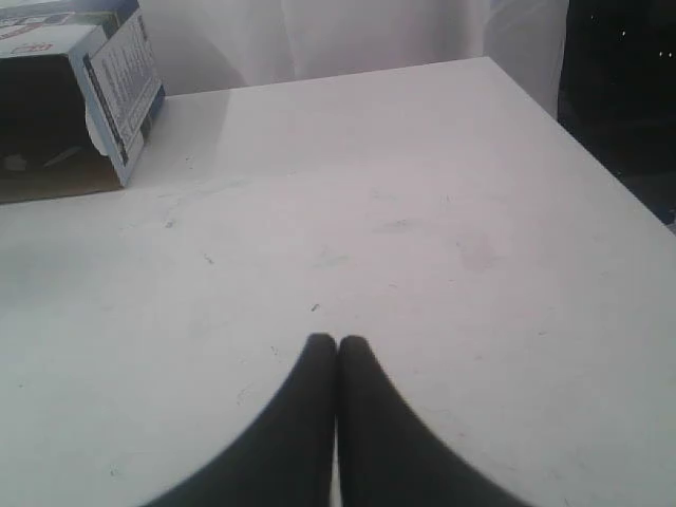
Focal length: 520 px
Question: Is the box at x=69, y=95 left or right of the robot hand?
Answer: left

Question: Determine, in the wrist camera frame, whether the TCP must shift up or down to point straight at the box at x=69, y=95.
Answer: up

